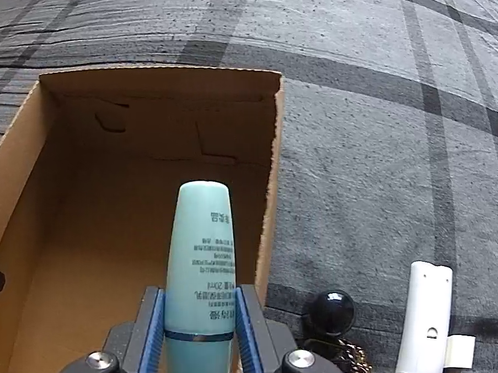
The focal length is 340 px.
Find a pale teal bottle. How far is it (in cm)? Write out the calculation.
Pixel: (201, 267)
Opposite edges: (164, 298), (234, 299)
Size in the image = sqrt((234 - 164)^2 + (299 - 298)^2) = 70 px
Actual size ≈ 2.4 cm
Distance = focal length * actual size / size in the image = 340 * 2.4 / 70 = 11.7 cm
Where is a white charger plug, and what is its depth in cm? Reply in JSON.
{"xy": [461, 350], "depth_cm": 20.8}
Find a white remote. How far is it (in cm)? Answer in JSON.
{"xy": [427, 317], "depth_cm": 23.4}
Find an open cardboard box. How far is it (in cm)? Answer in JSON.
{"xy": [118, 223], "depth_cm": 31.7}
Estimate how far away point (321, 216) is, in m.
0.302
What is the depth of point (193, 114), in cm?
28.4
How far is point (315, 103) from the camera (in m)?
0.363
